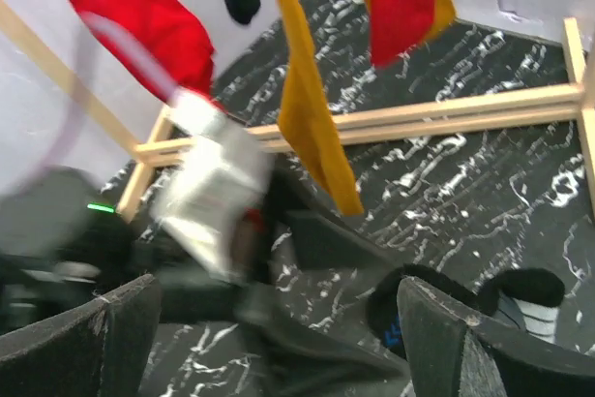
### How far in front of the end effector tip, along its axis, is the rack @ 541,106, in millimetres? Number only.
310

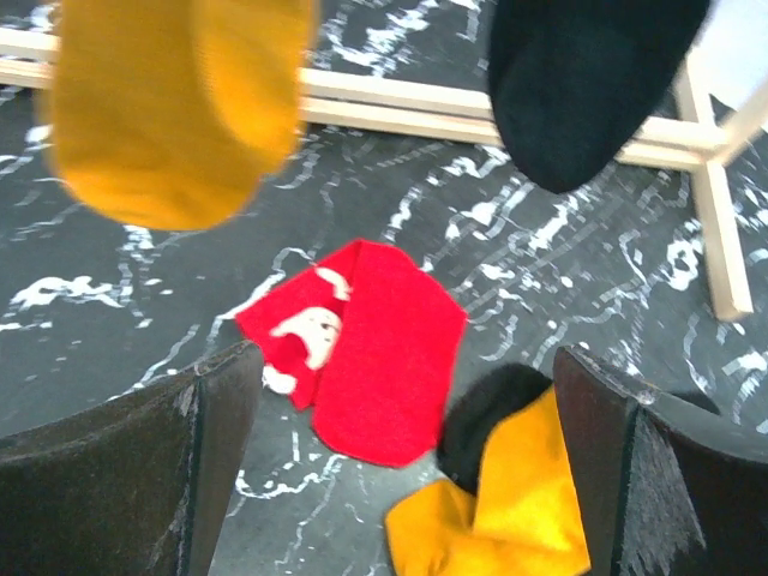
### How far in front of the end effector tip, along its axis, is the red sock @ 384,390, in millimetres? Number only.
79

